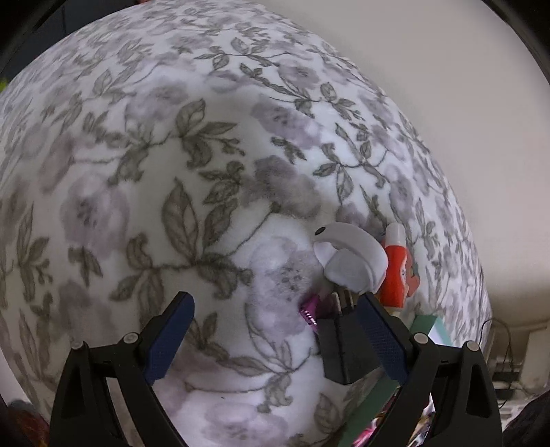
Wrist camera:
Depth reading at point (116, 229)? 4.7 inches
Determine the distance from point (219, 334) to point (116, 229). 4.1 inches
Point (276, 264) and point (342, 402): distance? 5.9 inches
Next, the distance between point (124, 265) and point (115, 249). 0.5 inches
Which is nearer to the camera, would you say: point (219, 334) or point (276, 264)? Point (219, 334)
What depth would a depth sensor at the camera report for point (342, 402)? 5.8 inches
